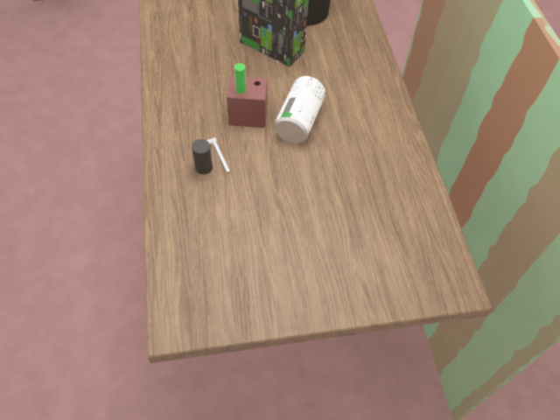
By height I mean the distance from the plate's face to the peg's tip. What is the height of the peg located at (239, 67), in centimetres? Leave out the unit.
5.6
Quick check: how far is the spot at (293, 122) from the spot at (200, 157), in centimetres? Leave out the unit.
18.0
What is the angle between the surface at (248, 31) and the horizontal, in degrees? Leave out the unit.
90
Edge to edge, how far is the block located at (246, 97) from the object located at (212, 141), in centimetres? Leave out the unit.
4.4
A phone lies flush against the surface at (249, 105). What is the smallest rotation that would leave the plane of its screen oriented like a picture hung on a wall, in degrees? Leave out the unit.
0
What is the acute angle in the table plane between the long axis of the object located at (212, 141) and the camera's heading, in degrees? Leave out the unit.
25
